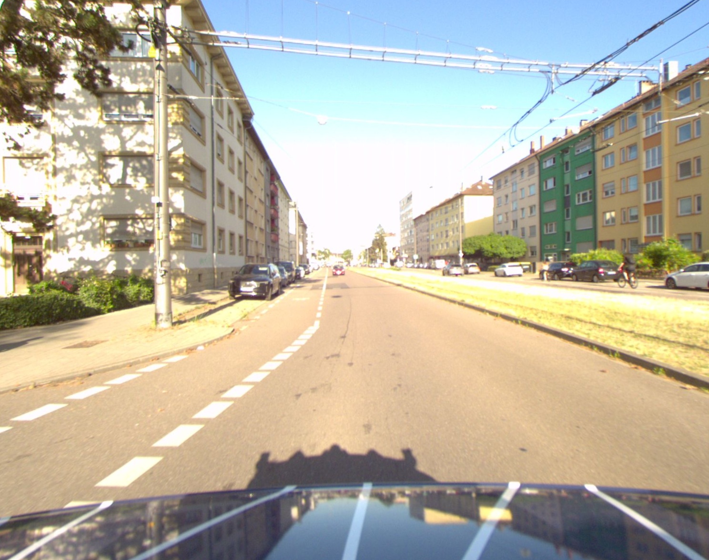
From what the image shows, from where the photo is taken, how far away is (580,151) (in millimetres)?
46627

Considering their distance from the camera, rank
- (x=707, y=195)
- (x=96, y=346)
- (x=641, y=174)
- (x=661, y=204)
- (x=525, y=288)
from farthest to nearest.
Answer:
(x=641, y=174) → (x=661, y=204) → (x=707, y=195) → (x=525, y=288) → (x=96, y=346)

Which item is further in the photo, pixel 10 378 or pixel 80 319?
pixel 80 319

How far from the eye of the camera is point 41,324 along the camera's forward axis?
37.0 ft

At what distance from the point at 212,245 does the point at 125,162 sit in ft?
22.7

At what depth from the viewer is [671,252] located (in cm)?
2951

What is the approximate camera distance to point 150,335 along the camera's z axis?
10.6 m

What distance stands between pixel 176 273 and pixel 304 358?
16.0 m

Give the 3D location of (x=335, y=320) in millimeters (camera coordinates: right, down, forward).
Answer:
(-587, 1219, 13247)

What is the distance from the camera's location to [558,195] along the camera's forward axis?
51.5 metres

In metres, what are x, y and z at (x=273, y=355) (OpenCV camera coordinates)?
(-1.57, 1.44, 8.47)

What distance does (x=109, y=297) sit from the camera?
1413 centimetres

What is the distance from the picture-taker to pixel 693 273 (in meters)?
21.5

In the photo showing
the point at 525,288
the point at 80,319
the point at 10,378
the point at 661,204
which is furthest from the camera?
the point at 661,204

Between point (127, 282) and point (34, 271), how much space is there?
297 inches

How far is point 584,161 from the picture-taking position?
1811 inches

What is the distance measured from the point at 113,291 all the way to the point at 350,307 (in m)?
8.06

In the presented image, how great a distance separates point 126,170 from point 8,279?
7850 mm

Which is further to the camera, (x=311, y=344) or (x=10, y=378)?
(x=311, y=344)

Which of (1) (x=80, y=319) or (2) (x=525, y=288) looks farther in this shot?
(2) (x=525, y=288)

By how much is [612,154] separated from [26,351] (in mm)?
47861

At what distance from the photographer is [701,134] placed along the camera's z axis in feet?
102

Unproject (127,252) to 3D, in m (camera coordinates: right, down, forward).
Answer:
(-11.12, -1.40, 21.65)
